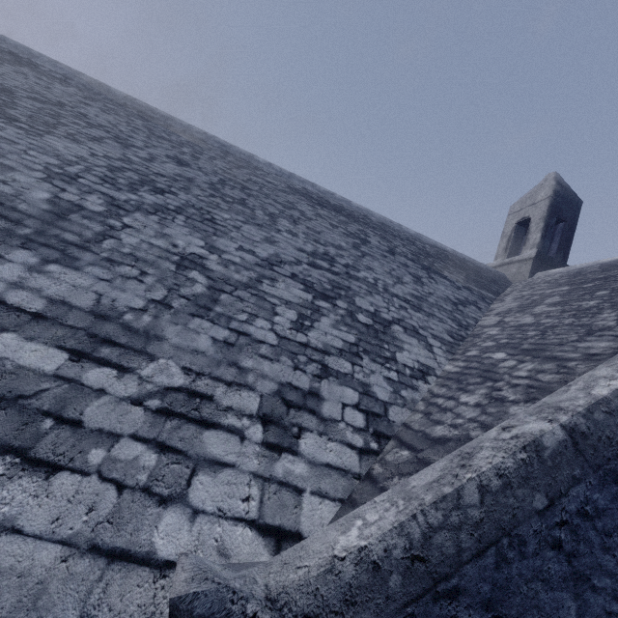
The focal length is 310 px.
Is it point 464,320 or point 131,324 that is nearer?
point 131,324

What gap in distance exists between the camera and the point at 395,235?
27.8 feet

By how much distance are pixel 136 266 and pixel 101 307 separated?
75cm

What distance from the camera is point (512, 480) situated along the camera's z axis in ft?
6.04

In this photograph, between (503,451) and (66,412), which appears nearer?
(503,451)

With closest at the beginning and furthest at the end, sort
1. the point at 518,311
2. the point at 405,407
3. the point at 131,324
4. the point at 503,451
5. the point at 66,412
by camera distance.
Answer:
1. the point at 503,451
2. the point at 66,412
3. the point at 131,324
4. the point at 405,407
5. the point at 518,311

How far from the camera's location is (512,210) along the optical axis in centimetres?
1096

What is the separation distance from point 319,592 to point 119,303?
9.23ft

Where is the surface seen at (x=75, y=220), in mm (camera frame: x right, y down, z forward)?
(-2742, -1039, 3633)

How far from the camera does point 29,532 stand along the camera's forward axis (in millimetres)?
1661

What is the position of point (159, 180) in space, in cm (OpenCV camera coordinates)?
(-253, -219, 525)

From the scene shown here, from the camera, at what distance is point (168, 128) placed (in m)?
7.82

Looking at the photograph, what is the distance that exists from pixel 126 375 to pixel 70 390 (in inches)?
14.5

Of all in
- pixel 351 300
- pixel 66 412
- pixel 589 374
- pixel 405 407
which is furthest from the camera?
pixel 351 300

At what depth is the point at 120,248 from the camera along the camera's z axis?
3586 mm

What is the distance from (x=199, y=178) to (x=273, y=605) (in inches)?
251

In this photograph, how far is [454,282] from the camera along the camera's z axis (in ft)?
24.0

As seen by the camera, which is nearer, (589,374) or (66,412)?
(66,412)

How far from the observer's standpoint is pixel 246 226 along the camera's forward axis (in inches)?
206

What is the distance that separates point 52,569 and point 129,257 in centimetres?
284

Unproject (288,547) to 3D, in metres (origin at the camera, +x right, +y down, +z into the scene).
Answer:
(-0.14, 1.61, 2.09)

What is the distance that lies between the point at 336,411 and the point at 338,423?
0.13m

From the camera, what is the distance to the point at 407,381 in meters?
3.90
